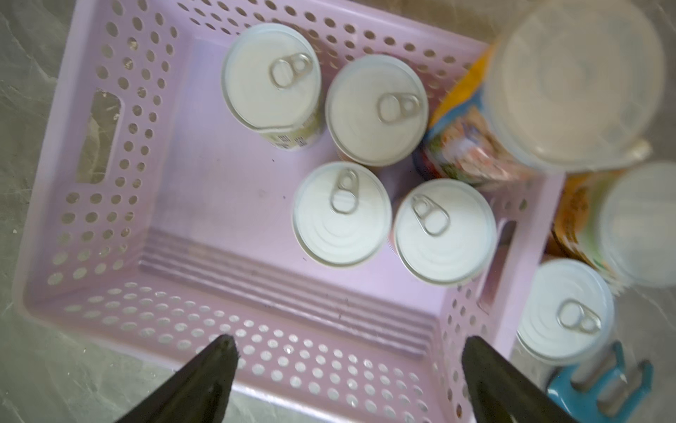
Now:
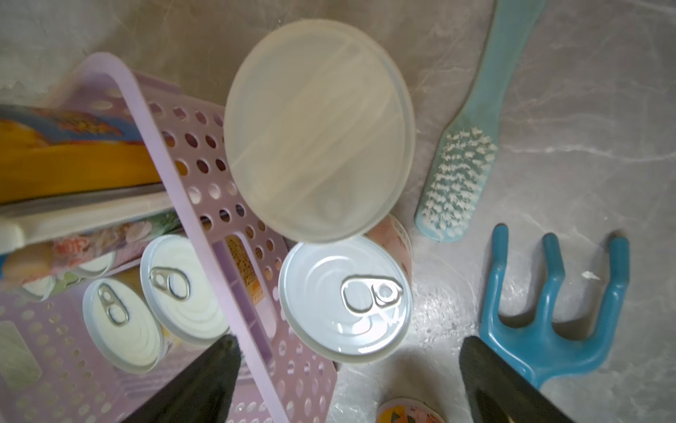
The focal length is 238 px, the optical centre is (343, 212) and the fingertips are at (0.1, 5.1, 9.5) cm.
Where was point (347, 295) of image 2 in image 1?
[564, 310]
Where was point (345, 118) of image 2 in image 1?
out of view
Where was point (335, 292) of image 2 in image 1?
[556, 303]
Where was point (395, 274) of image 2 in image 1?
[601, 316]
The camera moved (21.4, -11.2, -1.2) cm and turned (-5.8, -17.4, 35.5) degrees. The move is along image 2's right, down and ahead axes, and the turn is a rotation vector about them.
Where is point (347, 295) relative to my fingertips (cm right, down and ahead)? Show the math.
Match in image 1: (564, 310)
Lens distortion: small
Corrected for the turn = (564, 310) rotated by (5.8, 17.4, -35.5) degrees = (775, 81)
Parallax in x = 775 − 347 = 428 px
Pixels from centre = 775 − 343 = 432 px
Depth = (focal length × move right − pixels from centre × move ahead) ÷ parallax = (238 × 21.4 − 432 × (-1.2)) ÷ 428 = (5093.2 − (-518.4)) ÷ 428 = 5611.6 ÷ 428 = 13.1 cm
Right of the camera ≈ 0.2 cm
Down from the camera ≈ 4.3 cm
From the fingertips = (right, down, depth) − fingertips = (0.2, 4.3, 13.1) − (0.1, 5.1, 9.5) = (0.1, -0.8, 3.6) cm
Between the fingers? no
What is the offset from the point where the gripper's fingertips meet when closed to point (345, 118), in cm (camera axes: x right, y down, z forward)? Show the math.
Match in image 1: out of view, so can't triangulate
Depth by eye ≈ 8.6 cm
Right of the camera ≈ 0.1 cm
Down from the camera ≈ -3.2 cm
From the fingertips = (right, down, depth) − fingertips = (0.1, -3.2, 8.6) − (0.1, 5.1, 9.5) = (0.0, -8.3, -0.9) cm
Between the fingers? no
